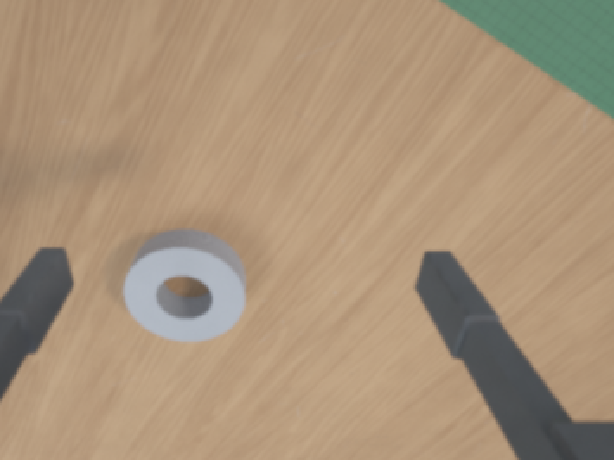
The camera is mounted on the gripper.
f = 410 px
Where along the depth axis is the point at (246, 441), counting from the camera, in mm? Return JSON.
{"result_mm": 332}
Which is nearer in depth, the point at (153, 64) or the point at (390, 196)? Return JSON.
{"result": "point at (153, 64)"}
How far does the camera sit from the point at (533, 281), in mm? Return JSON.
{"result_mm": 272}
Which is closer to the camera if you compare the point at (204, 161) and the point at (516, 244)? Return JSON.
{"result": "point at (204, 161)"}
Give the depth of the point at (199, 111) relative to the camera. (in mm) Return JSON.
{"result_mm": 190}
Calculate the distance from the point at (246, 441) to the point at (533, 281). (in mm) Return JSON.
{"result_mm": 236}
